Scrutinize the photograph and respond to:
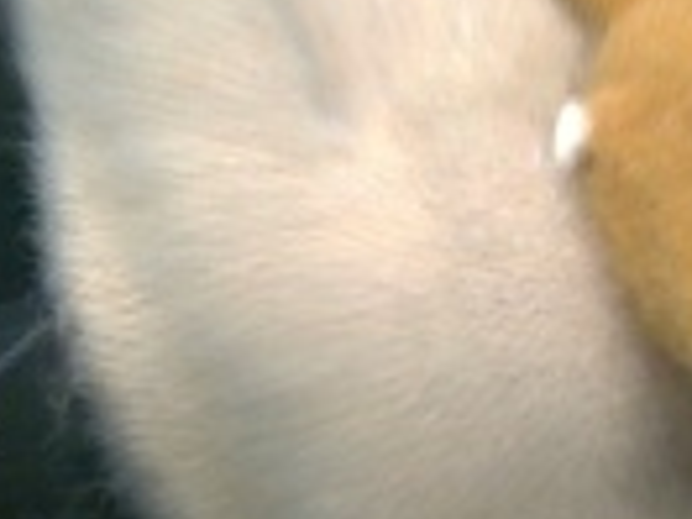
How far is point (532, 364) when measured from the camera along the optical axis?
84mm

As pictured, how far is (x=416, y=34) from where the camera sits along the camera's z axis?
96 mm

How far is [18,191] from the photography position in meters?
0.13

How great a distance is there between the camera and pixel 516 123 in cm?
9.1

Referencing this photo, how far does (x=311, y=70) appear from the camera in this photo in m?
0.10
